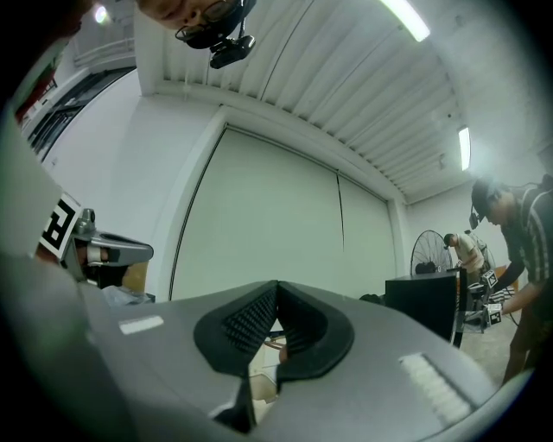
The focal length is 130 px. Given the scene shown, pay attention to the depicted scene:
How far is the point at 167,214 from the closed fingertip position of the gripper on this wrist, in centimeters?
92.5

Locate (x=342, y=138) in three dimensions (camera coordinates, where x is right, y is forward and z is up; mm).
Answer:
(948, 1612, 1172)

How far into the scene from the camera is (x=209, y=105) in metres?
1.092

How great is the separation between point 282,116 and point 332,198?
1223 millimetres

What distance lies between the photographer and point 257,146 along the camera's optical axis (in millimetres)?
1388

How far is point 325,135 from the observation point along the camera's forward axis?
1562 mm

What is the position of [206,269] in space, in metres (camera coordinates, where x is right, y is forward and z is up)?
(-0.548, 0.881, -0.393)

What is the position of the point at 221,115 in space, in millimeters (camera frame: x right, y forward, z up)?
(-587, 1084, 1081)

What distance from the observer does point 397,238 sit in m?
2.107

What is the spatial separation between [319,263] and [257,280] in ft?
2.213

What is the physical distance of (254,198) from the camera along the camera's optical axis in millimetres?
1198

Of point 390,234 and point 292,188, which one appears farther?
point 390,234

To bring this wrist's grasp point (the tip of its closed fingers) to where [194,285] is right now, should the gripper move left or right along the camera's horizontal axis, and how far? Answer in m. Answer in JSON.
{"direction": "left", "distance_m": 0.616}

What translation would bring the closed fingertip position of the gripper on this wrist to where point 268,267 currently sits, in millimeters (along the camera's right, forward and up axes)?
(-75, 974, -370)

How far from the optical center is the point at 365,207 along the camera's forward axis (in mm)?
1968

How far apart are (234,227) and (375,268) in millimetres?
2135

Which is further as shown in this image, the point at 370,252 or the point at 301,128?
the point at 370,252

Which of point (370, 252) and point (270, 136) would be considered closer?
point (270, 136)

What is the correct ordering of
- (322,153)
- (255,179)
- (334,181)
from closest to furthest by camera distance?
(255,179) < (322,153) < (334,181)

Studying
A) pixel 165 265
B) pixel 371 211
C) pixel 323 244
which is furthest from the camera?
pixel 371 211

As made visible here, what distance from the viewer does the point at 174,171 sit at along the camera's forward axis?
819mm

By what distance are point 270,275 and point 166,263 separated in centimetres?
79.8

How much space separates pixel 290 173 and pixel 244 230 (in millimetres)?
860

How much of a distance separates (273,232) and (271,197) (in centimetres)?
35.4

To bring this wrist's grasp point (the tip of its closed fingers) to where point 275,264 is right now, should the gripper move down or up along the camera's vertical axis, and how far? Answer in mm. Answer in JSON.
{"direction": "down", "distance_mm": 357}

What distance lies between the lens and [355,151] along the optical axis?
5.818 ft

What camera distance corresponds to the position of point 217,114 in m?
1.069
